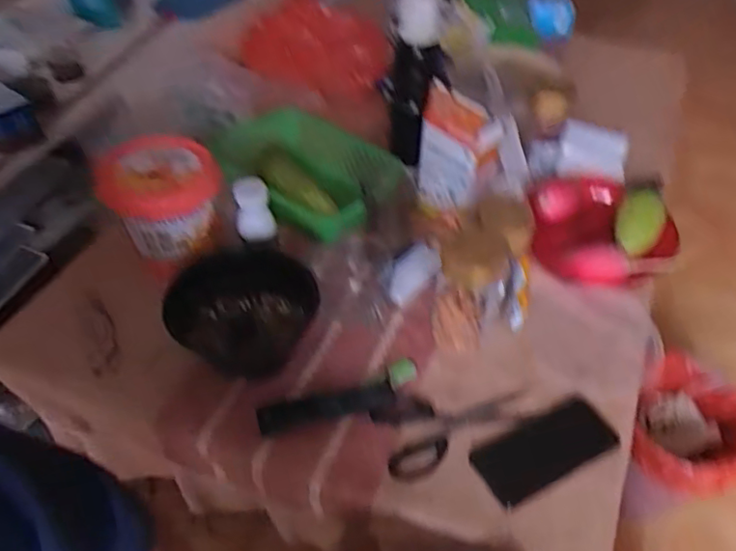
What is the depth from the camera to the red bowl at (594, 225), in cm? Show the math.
Edge pixels: (533, 233), (679, 234)
True span parallel to the image plane ~ 20.9 cm
Span in pixels = sqrt((679 - 533)**2 + (234 - 233)**2) = 146 px
Focal length ~ 600 px
Distance = focal length * true span / span in pixels = 600 * 20.9 / 146 = 85.9 cm
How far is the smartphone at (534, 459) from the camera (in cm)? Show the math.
Edge pixels: (485, 483), (600, 415)
True span parallel to the image plane ~ 15.1 cm
Span in pixels = sqrt((600 - 485)**2 + (483 - 415)**2) = 134 px
Distance = focal length * true span / span in pixels = 600 * 15.1 / 134 = 67.6 cm
